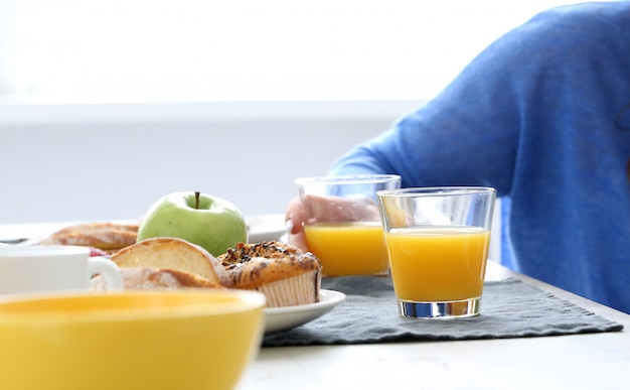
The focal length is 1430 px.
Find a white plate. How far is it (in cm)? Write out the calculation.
Pixel: (301, 311)
Endpoints: (265, 325), (344, 296)
Span in the image = √((344 - 265)² + (325 - 296)²) = 84 px
Actual span ≈ 5.7 cm
Distance = focal length × actual span / span in the image = 1430 × 5.7 / 84 = 97.0 cm
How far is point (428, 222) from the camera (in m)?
1.085
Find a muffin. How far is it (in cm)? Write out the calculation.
Pixel: (275, 272)
Endpoints: (218, 256), (320, 285)
Span in the image = √((320 - 218)² + (285 - 256)²) = 106 px
Actual span ≈ 7.3 cm
Distance = focal length × actual span / span in the image = 1430 × 7.3 / 106 = 98.5 cm
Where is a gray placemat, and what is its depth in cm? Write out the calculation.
Pixel: (492, 321)
Endpoints: (266, 337), (619, 325)
Span in the image = √((619 - 266)² + (337 - 325)²) = 353 px
Actual span ≈ 25.5 cm
Distance = focal length × actual span / span in the image = 1430 × 25.5 / 353 = 103.3 cm
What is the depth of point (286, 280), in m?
0.985
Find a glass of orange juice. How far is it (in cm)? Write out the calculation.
Pixel: (438, 248)
Endpoints: (437, 187), (439, 316)
Span in the image = √((439 - 437)² + (316 - 187)²) = 129 px
Actual span ≈ 9.7 cm
Distance = focal length × actual span / span in the image = 1430 × 9.7 / 129 = 107.5 cm
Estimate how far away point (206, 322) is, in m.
0.679
